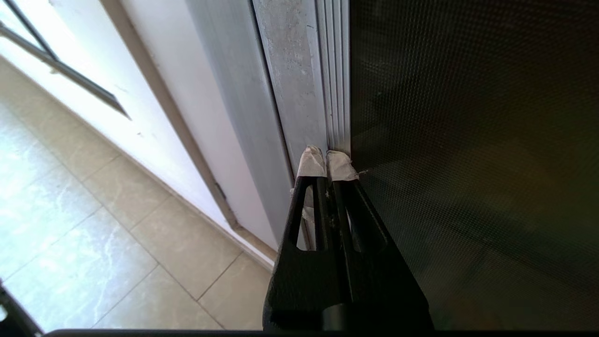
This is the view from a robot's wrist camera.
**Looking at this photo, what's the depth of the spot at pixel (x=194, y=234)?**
The camera is 1556 millimeters from the spot at pixel (x=194, y=234).

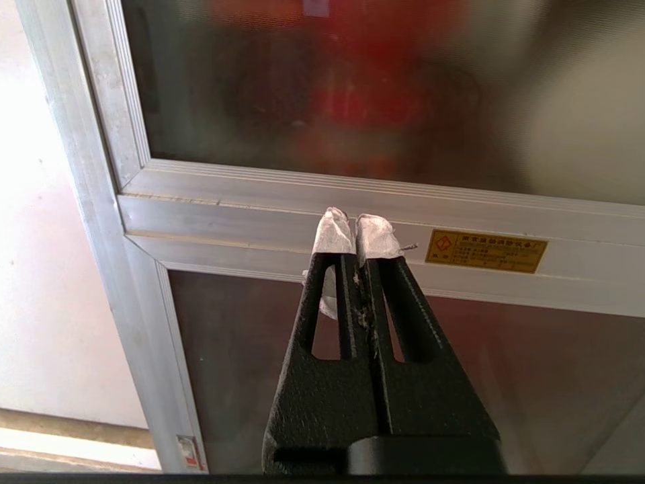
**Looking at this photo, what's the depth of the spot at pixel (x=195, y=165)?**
The camera is 342 millimeters from the spot at pixel (x=195, y=165).

